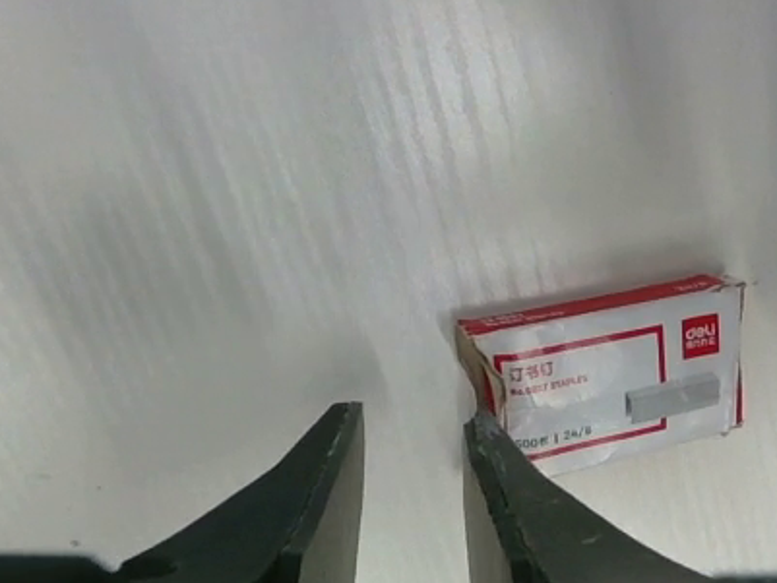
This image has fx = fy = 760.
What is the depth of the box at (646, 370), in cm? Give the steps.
Physical size ≈ 6.7 cm
Opposite edges: (479, 402), (740, 353)
Apparent size = √((740 − 479)² + (402 − 353)²) = 266 px
Depth = focal length × physical size ÷ apparent size = 760 × 6.7 ÷ 266 = 19.1 cm
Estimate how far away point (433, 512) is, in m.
0.186
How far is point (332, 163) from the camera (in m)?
0.157
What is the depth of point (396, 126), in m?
0.159
